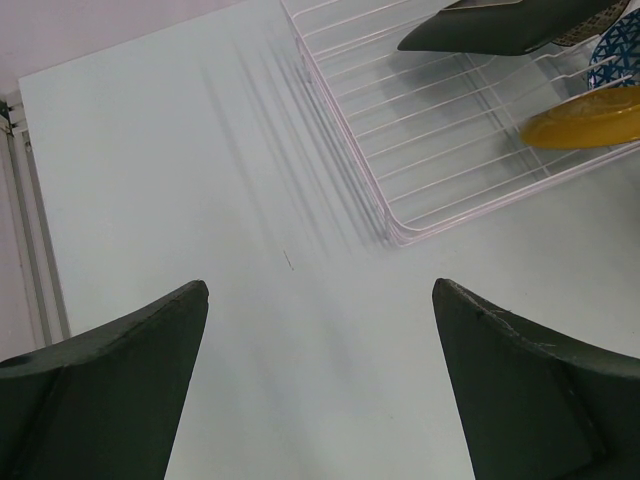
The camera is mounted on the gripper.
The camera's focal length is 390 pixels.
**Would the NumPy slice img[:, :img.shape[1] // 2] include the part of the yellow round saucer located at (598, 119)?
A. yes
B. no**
B

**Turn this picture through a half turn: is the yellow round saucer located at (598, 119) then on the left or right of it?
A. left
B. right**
A

